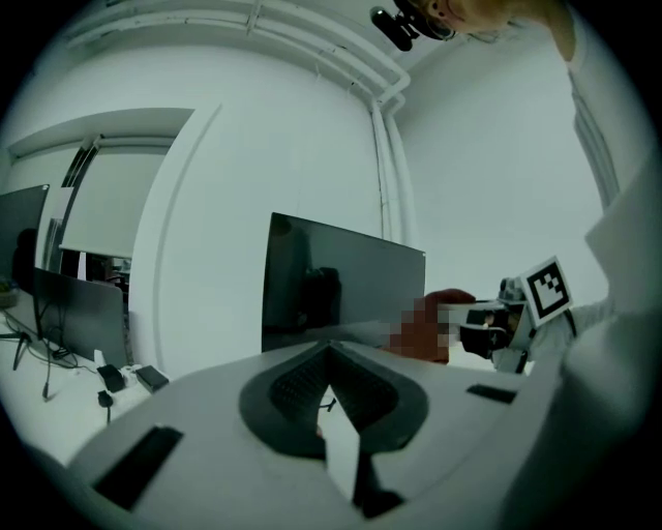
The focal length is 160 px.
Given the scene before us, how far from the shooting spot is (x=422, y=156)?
108.8cm

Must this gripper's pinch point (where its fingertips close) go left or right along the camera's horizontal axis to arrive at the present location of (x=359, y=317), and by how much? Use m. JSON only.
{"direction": "right", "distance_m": 0.076}

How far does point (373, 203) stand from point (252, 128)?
753mm

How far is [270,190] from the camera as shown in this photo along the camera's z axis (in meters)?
0.57

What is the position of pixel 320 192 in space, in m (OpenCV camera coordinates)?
(-0.046, -0.347, 0.692)

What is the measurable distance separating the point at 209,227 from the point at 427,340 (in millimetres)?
652

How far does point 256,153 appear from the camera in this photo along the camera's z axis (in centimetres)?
54.6

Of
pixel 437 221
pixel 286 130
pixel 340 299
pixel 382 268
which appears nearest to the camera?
pixel 340 299

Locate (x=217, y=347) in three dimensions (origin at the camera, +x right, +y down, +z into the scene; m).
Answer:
(-0.374, 0.273, 0.420)

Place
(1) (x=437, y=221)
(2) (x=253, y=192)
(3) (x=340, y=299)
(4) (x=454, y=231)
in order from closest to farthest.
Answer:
(3) (x=340, y=299) < (2) (x=253, y=192) < (4) (x=454, y=231) < (1) (x=437, y=221)

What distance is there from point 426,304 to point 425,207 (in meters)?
1.15

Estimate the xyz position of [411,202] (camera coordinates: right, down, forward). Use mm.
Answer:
(549, -429, 945)

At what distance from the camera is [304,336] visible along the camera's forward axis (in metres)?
0.35

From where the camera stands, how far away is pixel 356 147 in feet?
2.87

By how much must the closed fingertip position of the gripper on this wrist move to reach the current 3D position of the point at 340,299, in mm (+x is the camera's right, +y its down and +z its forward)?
(20, 35, 290)

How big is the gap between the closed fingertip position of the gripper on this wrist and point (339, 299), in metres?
0.29

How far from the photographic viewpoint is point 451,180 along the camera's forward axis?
2.914 ft

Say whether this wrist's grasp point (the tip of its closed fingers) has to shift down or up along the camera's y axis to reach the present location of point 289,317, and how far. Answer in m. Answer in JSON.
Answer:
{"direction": "down", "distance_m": 0.062}

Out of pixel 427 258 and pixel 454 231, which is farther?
pixel 427 258

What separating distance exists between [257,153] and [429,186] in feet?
3.97

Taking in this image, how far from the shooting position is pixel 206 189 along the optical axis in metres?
0.44

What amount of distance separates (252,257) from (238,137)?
0.54 m

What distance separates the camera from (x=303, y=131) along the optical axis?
0.68 metres

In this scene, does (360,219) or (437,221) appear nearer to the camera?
(360,219)

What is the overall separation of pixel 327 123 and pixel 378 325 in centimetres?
112.8

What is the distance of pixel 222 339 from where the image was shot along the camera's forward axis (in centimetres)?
43.4

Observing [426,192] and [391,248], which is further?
[426,192]
